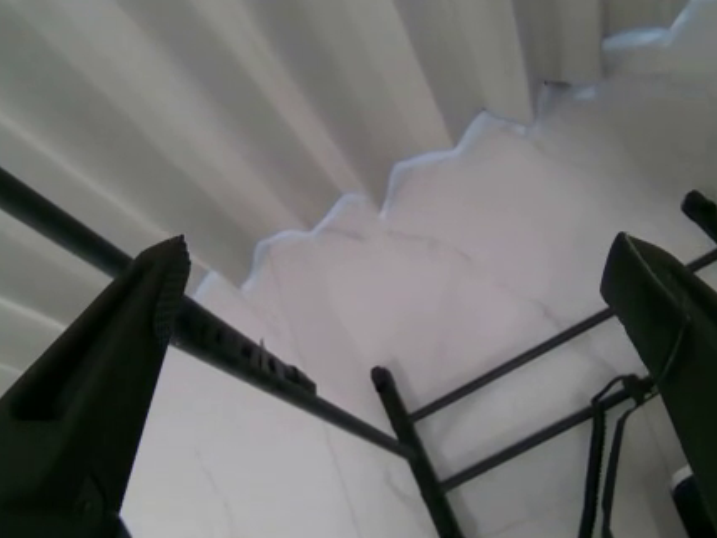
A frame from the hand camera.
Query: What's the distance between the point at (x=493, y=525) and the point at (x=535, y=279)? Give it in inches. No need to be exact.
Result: Approx. 19 inches.
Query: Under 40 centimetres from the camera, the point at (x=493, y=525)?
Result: No.
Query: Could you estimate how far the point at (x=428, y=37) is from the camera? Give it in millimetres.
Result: Approx. 1114 millimetres.
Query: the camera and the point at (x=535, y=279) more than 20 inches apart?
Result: Yes.
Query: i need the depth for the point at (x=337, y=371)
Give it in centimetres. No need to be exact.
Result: Approx. 123 centimetres.
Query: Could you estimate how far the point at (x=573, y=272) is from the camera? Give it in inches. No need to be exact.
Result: Approx. 44 inches.
